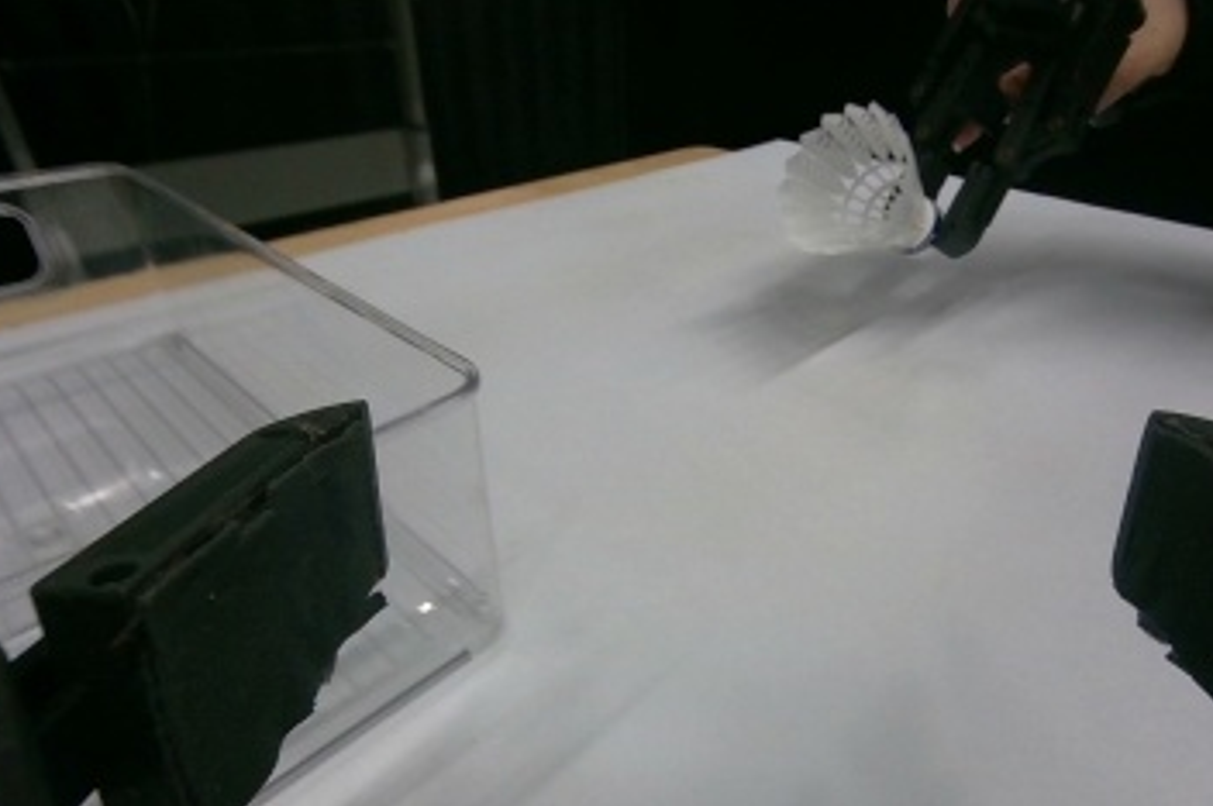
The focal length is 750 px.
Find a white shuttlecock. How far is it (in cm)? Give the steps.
Location: (859, 208)
Edges: (853, 104), (860, 249)
Span in pixels = √((860 − 853)² + (249 − 104)²) = 145 px
Physical span ≈ 6.1 cm
Depth = focal length × physical span ÷ span in pixels = 750 × 6.1 ÷ 145 = 31.6 cm
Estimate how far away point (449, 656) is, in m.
0.191
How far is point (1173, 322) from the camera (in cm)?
39.0
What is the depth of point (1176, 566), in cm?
8.0
